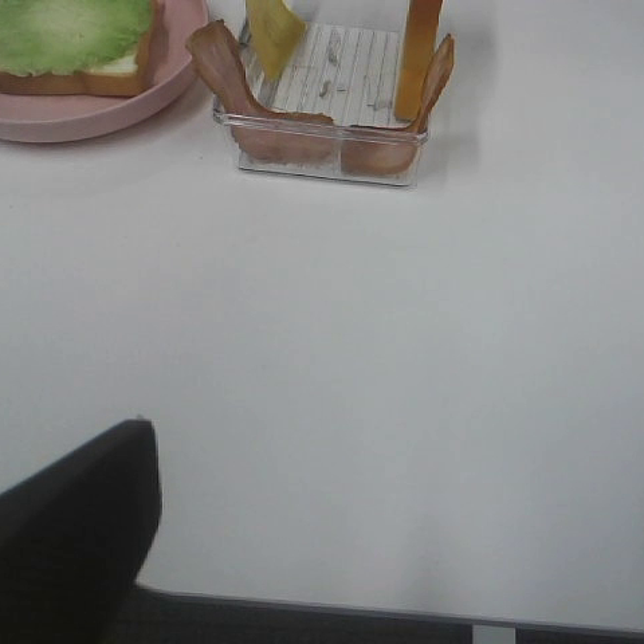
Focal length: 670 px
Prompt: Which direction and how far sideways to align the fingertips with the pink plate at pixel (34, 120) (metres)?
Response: Roughly 0.228 m left for the pink plate at pixel (34, 120).

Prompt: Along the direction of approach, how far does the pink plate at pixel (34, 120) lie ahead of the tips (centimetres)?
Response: It's 33.0 cm.

